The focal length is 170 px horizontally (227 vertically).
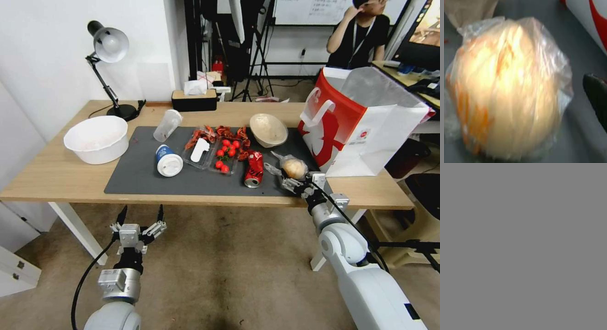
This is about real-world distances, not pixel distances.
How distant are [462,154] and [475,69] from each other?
4.9 cm

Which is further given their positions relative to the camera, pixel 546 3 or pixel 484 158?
pixel 546 3

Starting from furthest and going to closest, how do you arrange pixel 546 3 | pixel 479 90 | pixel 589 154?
pixel 546 3, pixel 589 154, pixel 479 90

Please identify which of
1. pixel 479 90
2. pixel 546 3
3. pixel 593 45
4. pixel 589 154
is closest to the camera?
pixel 479 90

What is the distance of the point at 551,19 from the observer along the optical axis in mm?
281

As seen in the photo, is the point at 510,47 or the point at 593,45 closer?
the point at 510,47

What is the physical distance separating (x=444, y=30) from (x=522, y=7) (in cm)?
15.3

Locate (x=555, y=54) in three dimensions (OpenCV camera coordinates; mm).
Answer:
(19, -13, 112)

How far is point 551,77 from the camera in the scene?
0.347 ft

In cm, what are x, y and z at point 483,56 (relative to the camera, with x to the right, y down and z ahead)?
(-2.6, -1.2, 10.1)

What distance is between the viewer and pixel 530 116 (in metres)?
0.097

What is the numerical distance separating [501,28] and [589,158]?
3.34 inches

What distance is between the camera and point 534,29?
0.360ft

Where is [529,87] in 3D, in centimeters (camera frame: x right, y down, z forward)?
(0.2, 0.2, 9.8)

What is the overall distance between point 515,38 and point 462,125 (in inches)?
2.07

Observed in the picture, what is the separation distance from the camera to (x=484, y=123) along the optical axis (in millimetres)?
95

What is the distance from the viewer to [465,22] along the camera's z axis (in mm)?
236

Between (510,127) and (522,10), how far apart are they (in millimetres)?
247

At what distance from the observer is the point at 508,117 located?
3.69 inches

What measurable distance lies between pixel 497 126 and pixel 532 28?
0.051 meters

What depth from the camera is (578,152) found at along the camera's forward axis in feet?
0.395

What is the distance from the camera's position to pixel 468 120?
0.324 ft

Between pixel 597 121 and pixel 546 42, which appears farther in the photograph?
pixel 597 121
